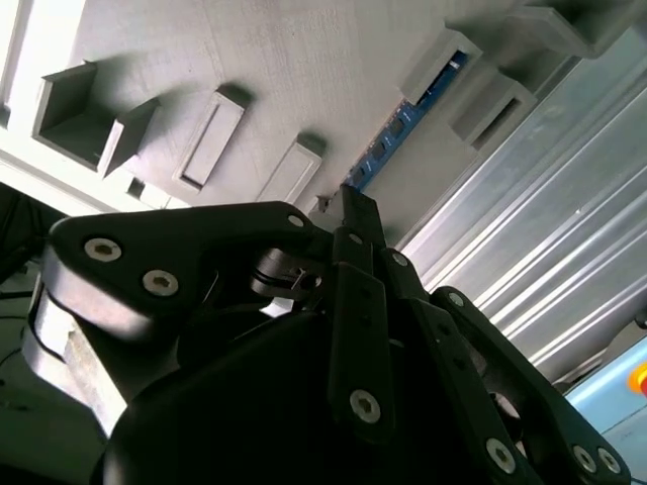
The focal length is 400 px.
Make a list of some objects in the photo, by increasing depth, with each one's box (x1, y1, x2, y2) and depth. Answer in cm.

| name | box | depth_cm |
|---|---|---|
| gray rectangular block | [398, 28, 483, 104] | 18.4 |
| gray rectangular block | [450, 72, 536, 151] | 18.8 |
| gray rectangular block | [173, 88, 246, 193] | 20.4 |
| gray rectangular block | [257, 136, 322, 204] | 21.8 |
| aluminum profile plate | [400, 28, 647, 380] | 25.8 |

